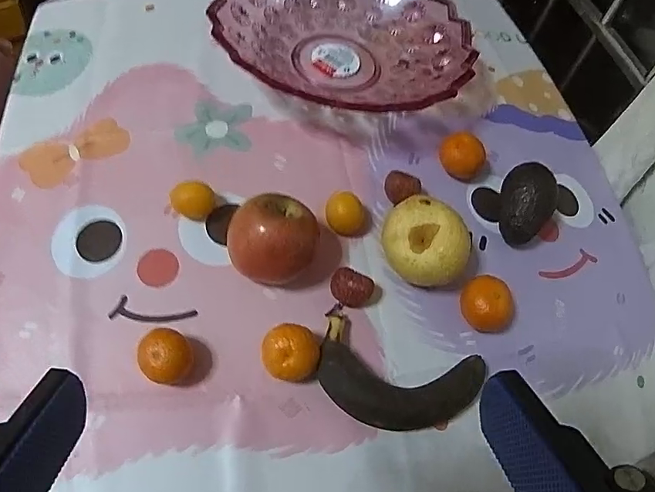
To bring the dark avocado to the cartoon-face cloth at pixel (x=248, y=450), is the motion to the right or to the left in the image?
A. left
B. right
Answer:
A
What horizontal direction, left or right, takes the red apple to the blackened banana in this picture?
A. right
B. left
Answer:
A
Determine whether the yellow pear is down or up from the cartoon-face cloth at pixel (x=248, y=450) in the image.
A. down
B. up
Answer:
B
